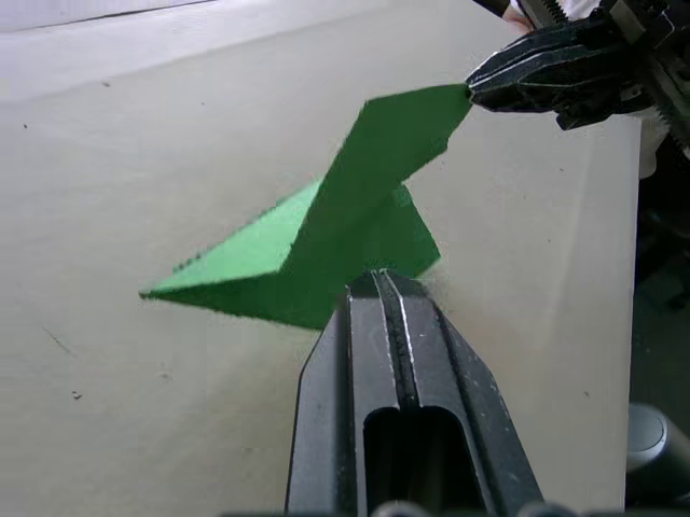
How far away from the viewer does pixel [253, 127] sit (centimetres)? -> Around 25.4 cm.
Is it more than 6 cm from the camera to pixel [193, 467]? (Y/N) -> Y.
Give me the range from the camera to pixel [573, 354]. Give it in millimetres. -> Around 224 mm.
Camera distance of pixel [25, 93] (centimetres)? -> Around 20.3 cm.
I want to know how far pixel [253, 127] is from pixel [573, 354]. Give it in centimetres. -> Around 22.1 cm.
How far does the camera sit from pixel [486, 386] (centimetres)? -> Around 6.5 cm.
